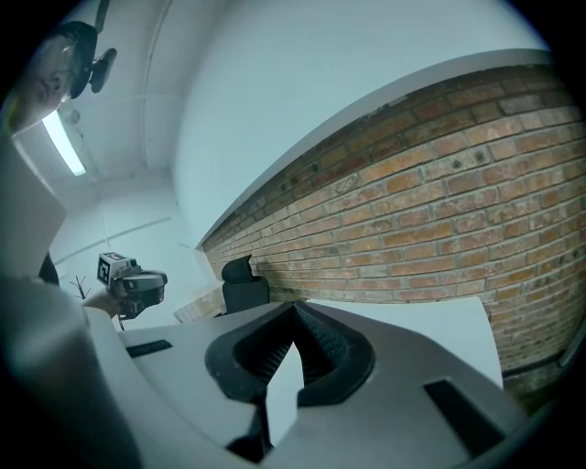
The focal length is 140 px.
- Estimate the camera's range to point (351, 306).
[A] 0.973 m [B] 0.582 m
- B
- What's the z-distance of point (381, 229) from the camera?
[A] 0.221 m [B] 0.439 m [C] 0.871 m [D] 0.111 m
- B
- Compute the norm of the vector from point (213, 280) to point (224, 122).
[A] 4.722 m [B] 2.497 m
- B
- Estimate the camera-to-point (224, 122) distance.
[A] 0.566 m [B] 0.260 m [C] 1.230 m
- A
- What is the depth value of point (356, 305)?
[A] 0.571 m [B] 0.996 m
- A
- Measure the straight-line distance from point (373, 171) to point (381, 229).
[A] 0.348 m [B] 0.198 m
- B
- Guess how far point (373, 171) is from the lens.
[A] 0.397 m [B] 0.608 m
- A
